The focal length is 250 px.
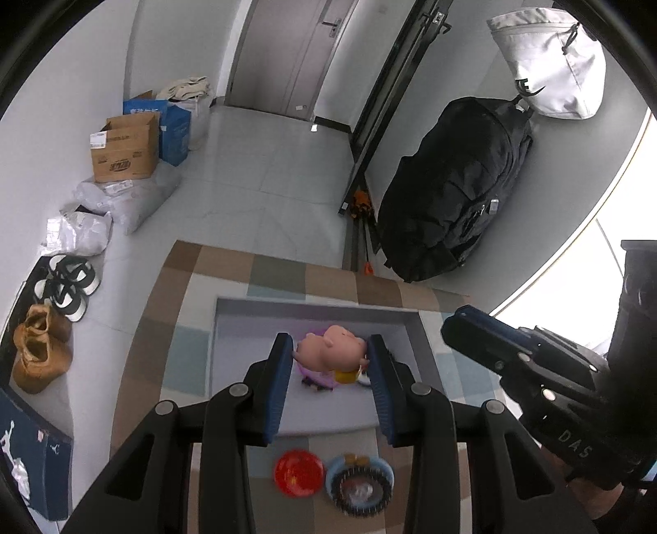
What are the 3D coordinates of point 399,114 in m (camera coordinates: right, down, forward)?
(0.339, -0.780, 0.971)

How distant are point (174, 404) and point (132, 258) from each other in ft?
2.739

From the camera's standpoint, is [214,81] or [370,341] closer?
[370,341]

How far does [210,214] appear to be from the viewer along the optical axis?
0.889 meters

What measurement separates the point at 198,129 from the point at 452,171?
130.5 centimetres

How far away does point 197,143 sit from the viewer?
1149mm

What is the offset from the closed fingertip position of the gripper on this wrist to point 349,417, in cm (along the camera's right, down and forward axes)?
(2.0, 8.6, 7.0)

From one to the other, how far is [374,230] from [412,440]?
1038mm

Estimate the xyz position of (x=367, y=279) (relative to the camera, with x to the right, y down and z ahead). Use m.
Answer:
(0.051, -0.001, 0.321)

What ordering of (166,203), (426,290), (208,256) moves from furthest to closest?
(166,203) → (426,290) → (208,256)

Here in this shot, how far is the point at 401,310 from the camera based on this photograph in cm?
22.0

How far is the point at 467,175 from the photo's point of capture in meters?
0.364

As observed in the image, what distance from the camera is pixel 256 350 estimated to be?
0.694 feet

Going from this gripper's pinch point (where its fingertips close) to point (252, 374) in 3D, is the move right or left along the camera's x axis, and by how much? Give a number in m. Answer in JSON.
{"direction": "left", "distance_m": 0.027}

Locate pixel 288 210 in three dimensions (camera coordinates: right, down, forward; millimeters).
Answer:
(-167, -298, 1054)

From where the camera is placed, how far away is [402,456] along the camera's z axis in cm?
18.7

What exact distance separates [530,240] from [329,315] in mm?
406

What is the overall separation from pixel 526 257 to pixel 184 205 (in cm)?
110.4

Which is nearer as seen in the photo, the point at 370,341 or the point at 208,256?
the point at 370,341

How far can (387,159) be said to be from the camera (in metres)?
1.072

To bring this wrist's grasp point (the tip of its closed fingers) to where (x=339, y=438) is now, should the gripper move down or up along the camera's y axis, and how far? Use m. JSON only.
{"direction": "down", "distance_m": 0.100}

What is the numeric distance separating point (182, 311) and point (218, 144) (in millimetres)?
1448

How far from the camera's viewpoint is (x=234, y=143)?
1.322 meters

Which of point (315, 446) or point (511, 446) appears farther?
point (315, 446)

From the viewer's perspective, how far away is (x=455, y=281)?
547 mm

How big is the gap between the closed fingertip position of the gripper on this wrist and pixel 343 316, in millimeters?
85

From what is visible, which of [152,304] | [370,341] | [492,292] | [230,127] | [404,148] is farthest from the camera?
[230,127]
